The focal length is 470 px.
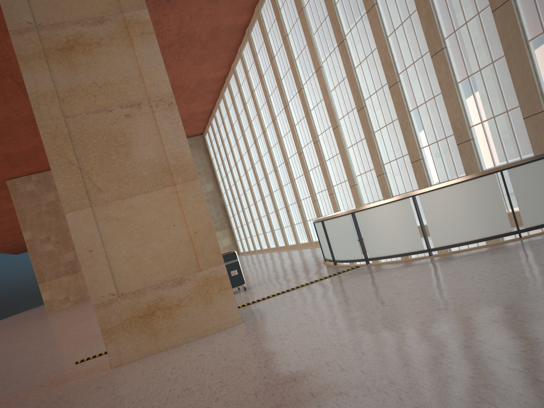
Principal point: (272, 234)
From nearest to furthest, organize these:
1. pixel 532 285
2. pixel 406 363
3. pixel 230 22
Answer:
pixel 406 363 → pixel 532 285 → pixel 230 22

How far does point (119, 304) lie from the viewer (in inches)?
408

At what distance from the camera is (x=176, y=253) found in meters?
10.8

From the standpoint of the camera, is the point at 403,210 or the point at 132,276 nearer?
the point at 132,276

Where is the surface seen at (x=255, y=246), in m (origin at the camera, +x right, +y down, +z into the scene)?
(-1.91, 1.41, 55.51)

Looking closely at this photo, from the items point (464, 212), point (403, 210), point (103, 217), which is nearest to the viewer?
point (103, 217)

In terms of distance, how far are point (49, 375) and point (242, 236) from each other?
162 feet

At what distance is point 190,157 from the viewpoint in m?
11.0

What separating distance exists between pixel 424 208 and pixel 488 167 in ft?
21.2

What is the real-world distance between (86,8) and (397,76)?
1385cm

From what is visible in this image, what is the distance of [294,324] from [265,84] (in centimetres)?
3029

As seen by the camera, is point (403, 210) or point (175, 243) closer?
point (175, 243)

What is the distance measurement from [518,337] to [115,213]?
8.34 metres

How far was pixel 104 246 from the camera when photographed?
1038 cm

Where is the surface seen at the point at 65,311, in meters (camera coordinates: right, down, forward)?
(-20.80, 7.68, 47.38)

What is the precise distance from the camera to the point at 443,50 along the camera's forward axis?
17285mm

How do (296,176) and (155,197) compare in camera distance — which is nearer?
(155,197)

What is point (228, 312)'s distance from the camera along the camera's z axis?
431 inches

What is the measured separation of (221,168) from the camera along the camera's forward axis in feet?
201

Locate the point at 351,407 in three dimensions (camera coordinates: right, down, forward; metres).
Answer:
(0.79, 1.70, 4.63)

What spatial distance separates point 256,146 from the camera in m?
43.0

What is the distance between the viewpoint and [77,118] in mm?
10414

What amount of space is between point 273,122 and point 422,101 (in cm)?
1885
